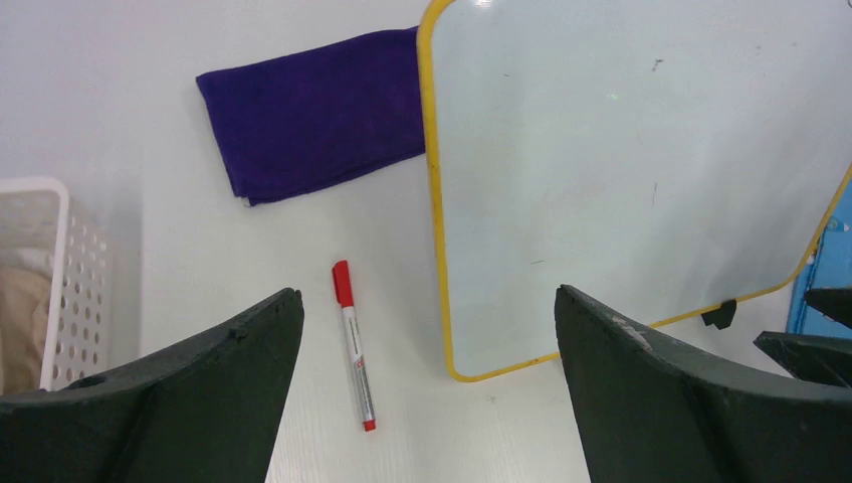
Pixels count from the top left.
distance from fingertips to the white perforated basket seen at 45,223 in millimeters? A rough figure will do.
337 millimeters
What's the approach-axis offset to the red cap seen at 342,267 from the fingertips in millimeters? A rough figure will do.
145 millimeters
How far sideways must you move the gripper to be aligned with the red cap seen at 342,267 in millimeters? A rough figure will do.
left 76 millimeters
